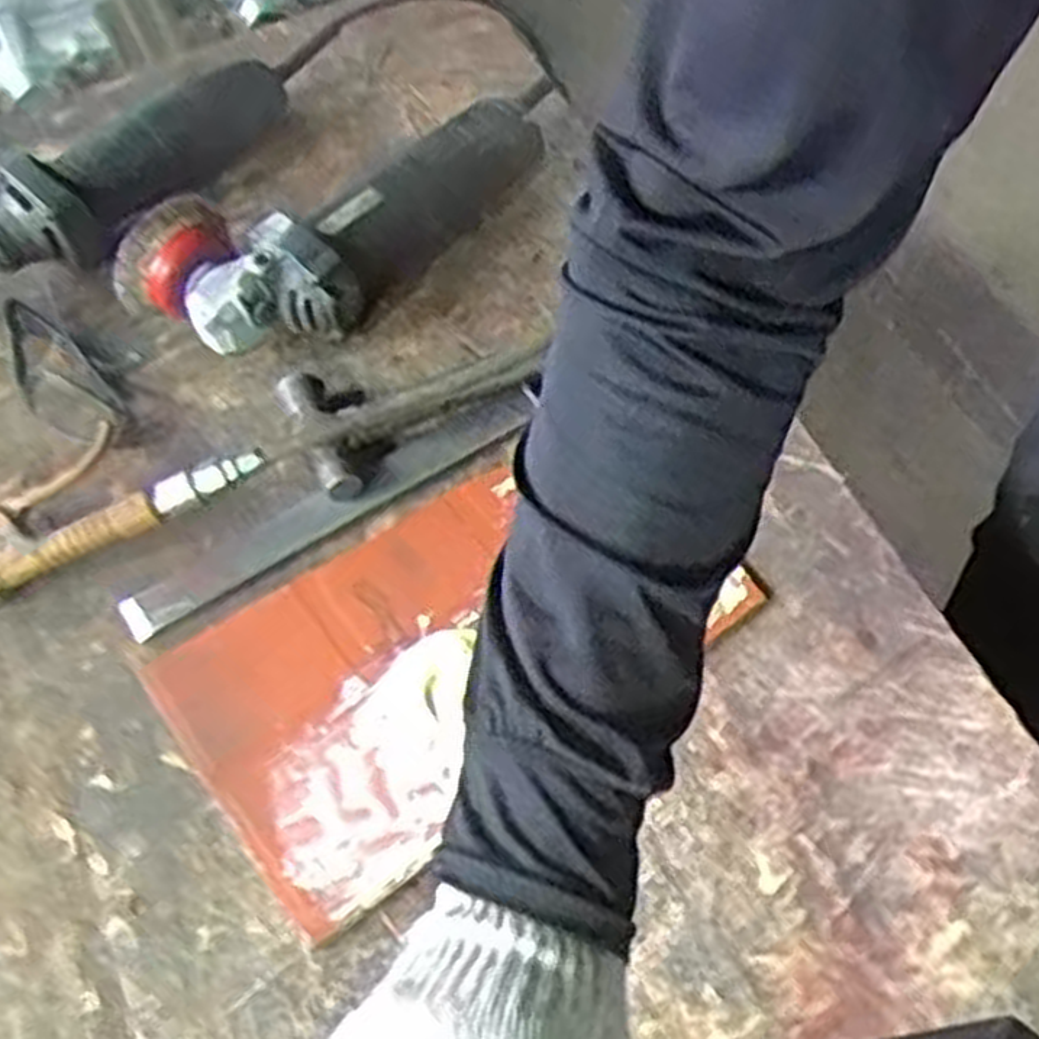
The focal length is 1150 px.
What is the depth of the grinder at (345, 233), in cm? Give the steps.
Endpoints: (116, 295), (543, 155)
Real size ≈ 30.2 cm
Size in pixels = sqrt((543 - 116)^2 + (295 - 155)^2) = 449 px
Distance from the camera = focal length * real size / size in pixels = 1150 * 30.2 / 449 = 77.3 cm
